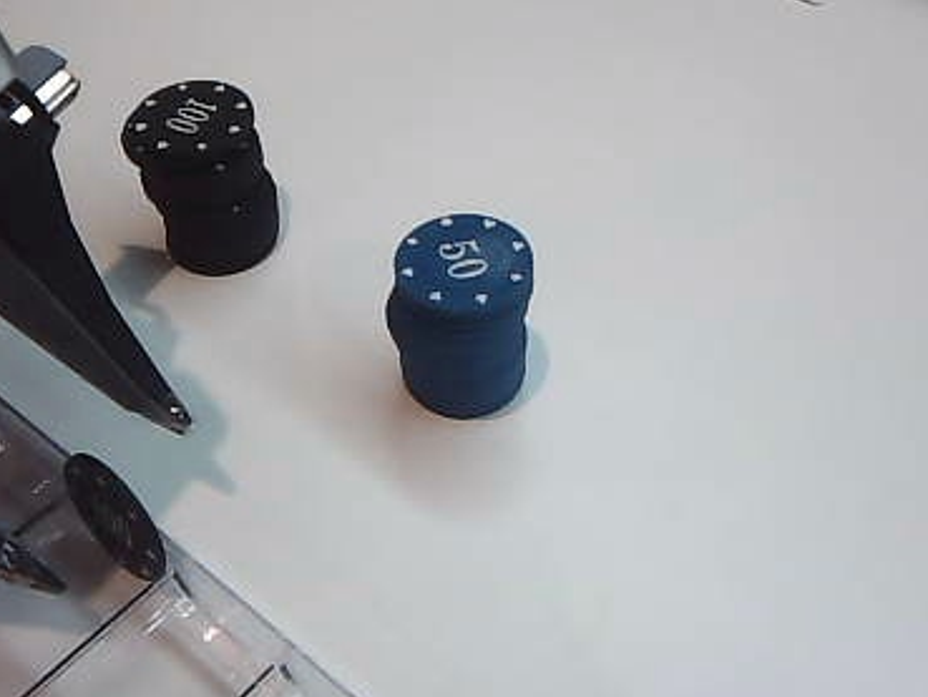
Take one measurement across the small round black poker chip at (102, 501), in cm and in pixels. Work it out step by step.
True span ≈ 4.0 cm
Opposite edges: (68, 459), (163, 576)
Apparent span = √((163 − 68)² + (576 − 459)²) = 151 px
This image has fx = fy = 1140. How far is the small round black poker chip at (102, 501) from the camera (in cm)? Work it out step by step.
Distance = focal length × true span ÷ apparent span = 1140 × 4.0 ÷ 151 = 30.2 cm
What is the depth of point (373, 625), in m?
0.30
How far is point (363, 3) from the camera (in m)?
0.51
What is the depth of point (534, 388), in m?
0.35
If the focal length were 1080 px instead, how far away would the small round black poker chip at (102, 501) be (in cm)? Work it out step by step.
Distance = focal length × true span ÷ apparent span = 1080 × 4.0 ÷ 151 = 28.6 cm
